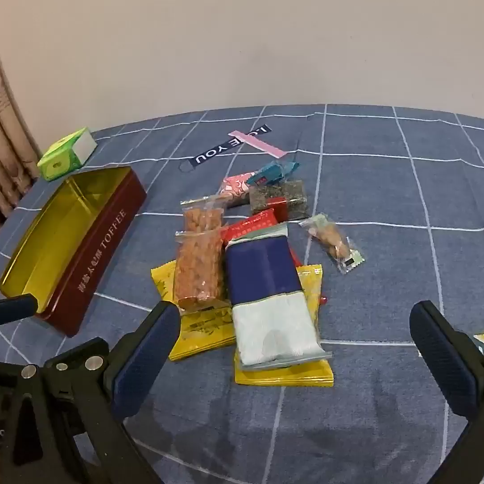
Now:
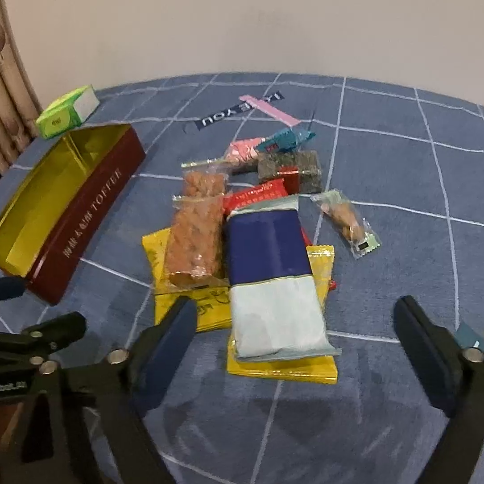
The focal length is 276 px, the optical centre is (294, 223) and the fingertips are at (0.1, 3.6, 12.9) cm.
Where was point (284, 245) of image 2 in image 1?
[276, 267]
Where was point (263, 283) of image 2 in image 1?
[259, 301]
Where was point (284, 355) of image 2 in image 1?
[282, 361]
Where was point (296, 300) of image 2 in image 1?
[289, 313]
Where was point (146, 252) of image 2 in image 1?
[156, 283]
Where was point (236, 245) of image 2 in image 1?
[234, 271]
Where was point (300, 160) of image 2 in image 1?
[287, 190]
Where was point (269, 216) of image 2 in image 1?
[262, 243]
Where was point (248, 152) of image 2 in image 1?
[240, 186]
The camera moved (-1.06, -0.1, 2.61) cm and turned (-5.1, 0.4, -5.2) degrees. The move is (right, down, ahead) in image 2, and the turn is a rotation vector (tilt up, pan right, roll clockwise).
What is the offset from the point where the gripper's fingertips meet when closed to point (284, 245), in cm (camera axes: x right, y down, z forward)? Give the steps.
Same point in image 1: (276, 267)
Lens distortion: small
With the camera's turn undone = (276, 267) rotated by (5.1, -0.4, 5.2) degrees = (271, 240)
Parallax in x = 271 − 284 = -13 px
Pixels from centre = 271 − 294 = -23 px
Depth = (focal length × move right − pixels from centre × move ahead) / parallax = (276 × (-1.06) − (-23) × 2.61) / (-13) = (-292.56 − (-60.03)) / (-13) = -232.53 / (-13) = 17.9 cm
Right of the camera = (x − centre x) × depth / focal length = (284 − 294) × 17.9 / 276 = -0.6 cm
Down from the camera = (y − centre y) × depth / focal length = (245 − 223) × 17.9 / 276 = 1.4 cm
From the fingertips = (right, down, depth) − fingertips = (-0.6, 1.4, 17.9) − (0.1, 3.6, 12.9) = (-0.7, -2.2, 5.0) cm
If I closed now, would that point be between the fingertips? no
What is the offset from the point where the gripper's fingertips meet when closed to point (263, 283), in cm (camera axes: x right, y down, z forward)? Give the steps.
Same point in image 1: (259, 301)
Lens distortion: small
With the camera's turn undone = (259, 301) rotated by (5.1, -0.4, 5.2) degrees = (252, 272)
Parallax in x = 252 − 263 = -11 px
Pixels from centre = 252 − 294 = -42 px
Depth = (focal length × move right − pixels from centre × move ahead) / parallax = (276 × (-1.06) − (-42) × 2.61) / (-11) = (-292.56 − (-109.62)) / (-11) = -182.94 / (-11) = 16.6 cm
Right of the camera = (x − centre x) × depth / focal length = (263 − 294) × 16.6 / 276 = -1.9 cm
Down from the camera = (y − centre y) × depth / focal length = (283 − 223) × 16.6 / 276 = 3.6 cm
From the fingertips = (right, down, depth) − fingertips = (-1.9, 3.6, 16.6) − (0.1, 3.6, 12.9) = (-2.0, 0.0, 3.7) cm
If I closed now, would that point be between the fingertips? no
